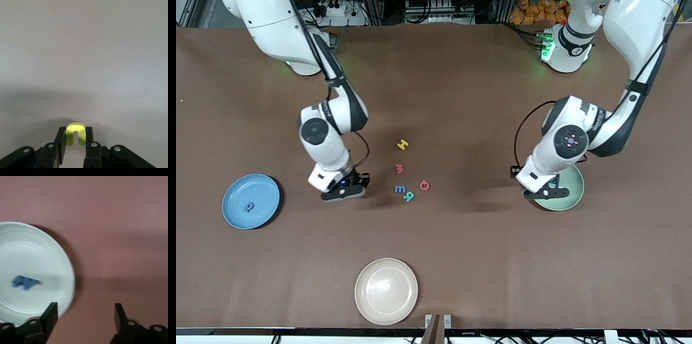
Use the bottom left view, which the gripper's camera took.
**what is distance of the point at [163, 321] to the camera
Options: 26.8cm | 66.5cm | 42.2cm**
26.8cm

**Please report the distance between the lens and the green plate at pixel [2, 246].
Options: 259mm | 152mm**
259mm

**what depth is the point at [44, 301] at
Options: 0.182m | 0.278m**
0.278m

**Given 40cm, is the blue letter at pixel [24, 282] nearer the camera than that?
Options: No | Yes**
Yes

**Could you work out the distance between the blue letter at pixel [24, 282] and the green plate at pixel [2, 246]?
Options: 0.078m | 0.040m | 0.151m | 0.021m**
0.078m

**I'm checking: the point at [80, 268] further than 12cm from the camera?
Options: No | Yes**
Yes

